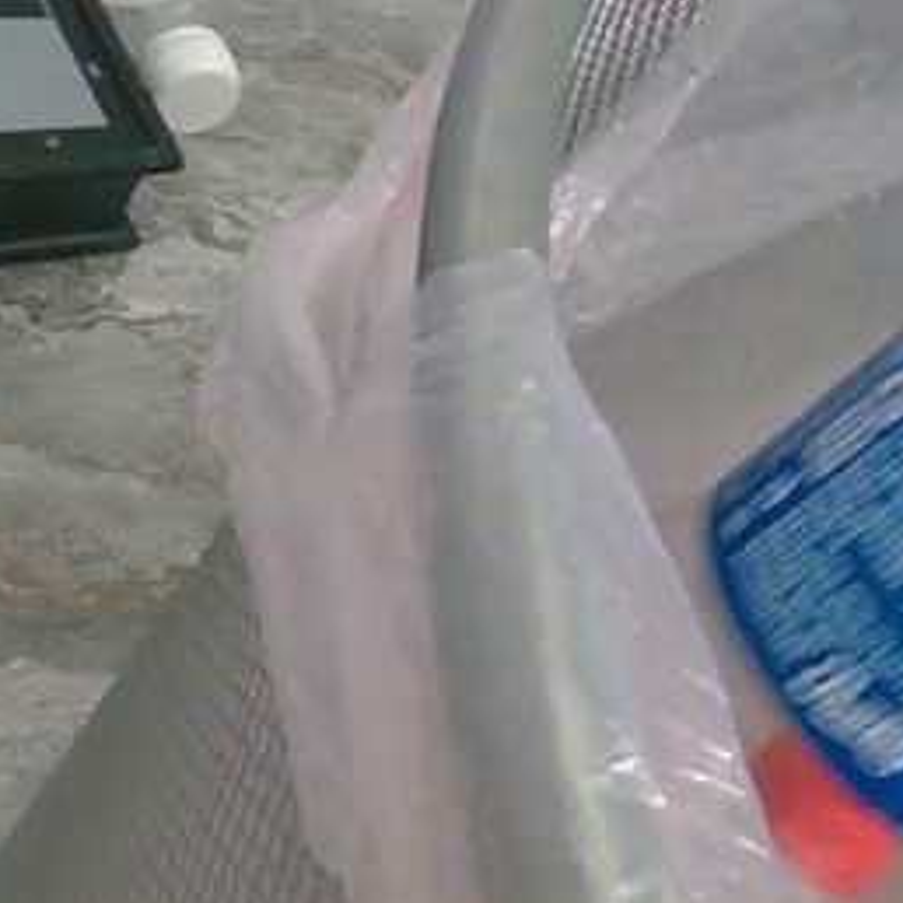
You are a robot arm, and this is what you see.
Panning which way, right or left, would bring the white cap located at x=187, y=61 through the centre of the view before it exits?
Left
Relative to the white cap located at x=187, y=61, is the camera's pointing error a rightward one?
Yes
